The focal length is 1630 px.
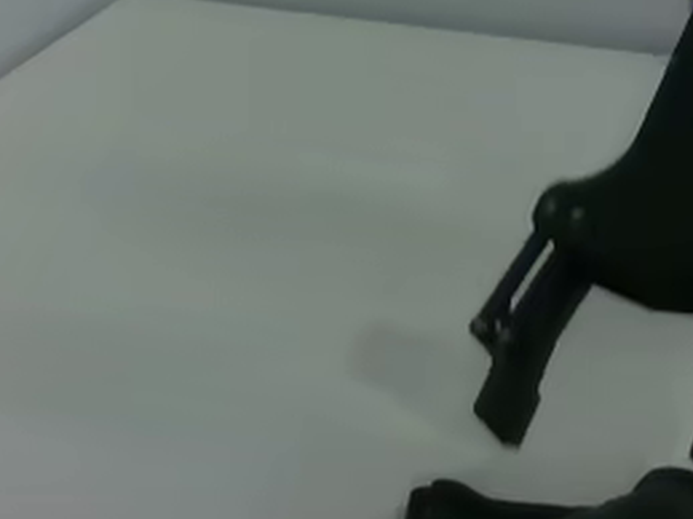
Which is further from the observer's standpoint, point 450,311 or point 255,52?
point 255,52

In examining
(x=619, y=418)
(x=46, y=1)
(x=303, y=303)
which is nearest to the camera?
(x=619, y=418)

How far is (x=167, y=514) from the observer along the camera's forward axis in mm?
532

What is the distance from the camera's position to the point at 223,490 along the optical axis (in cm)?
54.4

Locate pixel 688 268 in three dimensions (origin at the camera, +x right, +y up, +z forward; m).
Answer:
(0.092, -0.003, 0.443)

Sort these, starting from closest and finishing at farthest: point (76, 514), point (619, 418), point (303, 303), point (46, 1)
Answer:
point (76, 514), point (619, 418), point (303, 303), point (46, 1)

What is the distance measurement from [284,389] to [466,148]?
0.253 metres

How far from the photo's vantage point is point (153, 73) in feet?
2.916

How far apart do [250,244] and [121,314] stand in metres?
0.083

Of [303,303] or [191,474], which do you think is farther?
[303,303]

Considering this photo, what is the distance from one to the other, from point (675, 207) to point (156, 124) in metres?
0.426

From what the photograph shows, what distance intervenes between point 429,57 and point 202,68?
0.432ft

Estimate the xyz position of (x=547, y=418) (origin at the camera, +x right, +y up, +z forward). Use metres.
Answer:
(0.073, -0.058, 0.597)

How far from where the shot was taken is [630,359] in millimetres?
638

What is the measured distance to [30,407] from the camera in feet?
1.913

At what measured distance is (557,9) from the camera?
3.126 ft

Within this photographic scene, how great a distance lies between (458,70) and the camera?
91.6 centimetres

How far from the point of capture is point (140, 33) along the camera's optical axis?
0.944 metres

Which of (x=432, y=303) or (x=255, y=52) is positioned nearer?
(x=432, y=303)

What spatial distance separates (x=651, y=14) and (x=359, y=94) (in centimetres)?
18.7

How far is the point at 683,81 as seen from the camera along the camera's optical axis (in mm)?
470

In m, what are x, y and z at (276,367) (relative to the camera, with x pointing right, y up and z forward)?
(-0.026, -0.041, 0.617)

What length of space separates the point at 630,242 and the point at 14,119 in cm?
45.1
